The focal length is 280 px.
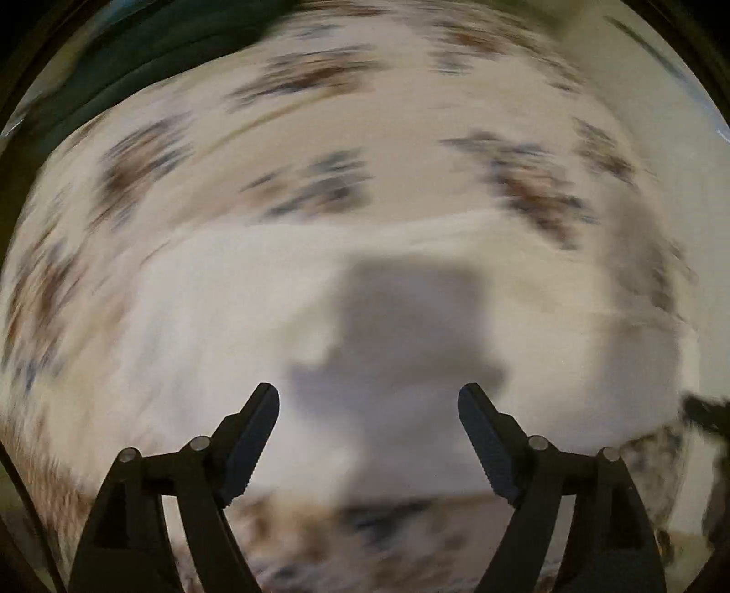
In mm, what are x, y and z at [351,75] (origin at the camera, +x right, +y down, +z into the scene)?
(-15, -261, 235)

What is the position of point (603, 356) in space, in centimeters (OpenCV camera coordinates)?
(20.1, 4.1, 17.0)

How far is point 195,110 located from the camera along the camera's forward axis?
0.735ft

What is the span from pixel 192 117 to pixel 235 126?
0.080 m

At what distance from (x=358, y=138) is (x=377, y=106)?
0.172 feet

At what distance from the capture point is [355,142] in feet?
0.686

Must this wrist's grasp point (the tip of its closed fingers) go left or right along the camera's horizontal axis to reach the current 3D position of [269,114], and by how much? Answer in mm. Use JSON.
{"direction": "left", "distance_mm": 94}

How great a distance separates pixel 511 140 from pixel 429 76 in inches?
5.02

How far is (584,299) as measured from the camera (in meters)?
0.182

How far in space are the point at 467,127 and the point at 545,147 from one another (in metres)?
0.097

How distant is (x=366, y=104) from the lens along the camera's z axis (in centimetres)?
22.1

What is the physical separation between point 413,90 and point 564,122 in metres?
0.215

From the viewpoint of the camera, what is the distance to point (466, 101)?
0.230 metres

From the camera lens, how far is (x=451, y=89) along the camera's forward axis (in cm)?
23.4

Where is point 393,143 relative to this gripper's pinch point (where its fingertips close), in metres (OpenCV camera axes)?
(0.025, -0.176, 0.079)

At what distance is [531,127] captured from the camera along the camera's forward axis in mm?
228

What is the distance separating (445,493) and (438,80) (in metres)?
0.398

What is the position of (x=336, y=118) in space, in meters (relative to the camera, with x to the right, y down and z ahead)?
(-0.027, -0.175, 0.215)

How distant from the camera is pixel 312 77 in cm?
23.5

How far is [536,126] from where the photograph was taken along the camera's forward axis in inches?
9.03

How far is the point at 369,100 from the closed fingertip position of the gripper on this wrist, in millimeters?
258
